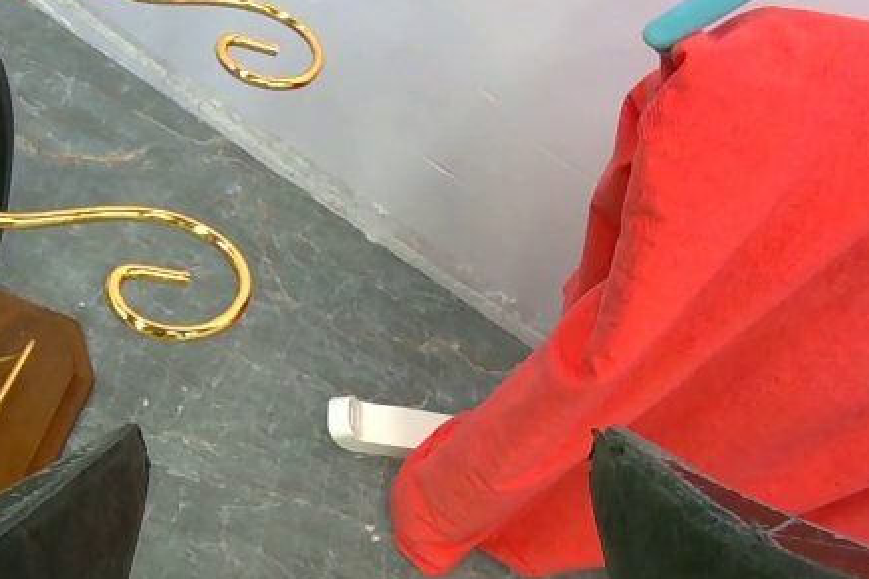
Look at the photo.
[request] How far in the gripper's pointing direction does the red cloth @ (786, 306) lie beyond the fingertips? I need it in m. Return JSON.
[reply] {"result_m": 0.128}
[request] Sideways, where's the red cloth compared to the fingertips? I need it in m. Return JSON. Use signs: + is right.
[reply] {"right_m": 0.166}
